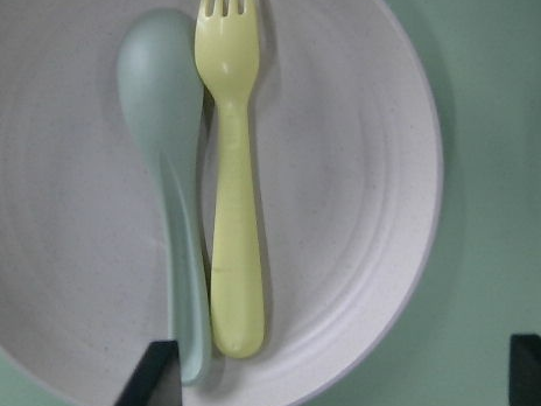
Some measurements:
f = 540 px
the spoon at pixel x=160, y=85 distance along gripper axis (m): 0.061
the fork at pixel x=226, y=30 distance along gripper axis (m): 0.063
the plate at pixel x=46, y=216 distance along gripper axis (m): 0.070
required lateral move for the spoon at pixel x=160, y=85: left
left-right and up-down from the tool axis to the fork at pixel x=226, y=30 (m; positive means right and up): [-0.042, 0.100]
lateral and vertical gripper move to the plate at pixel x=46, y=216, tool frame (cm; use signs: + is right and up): [-12.0, 2.4]
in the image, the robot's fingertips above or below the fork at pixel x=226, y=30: below
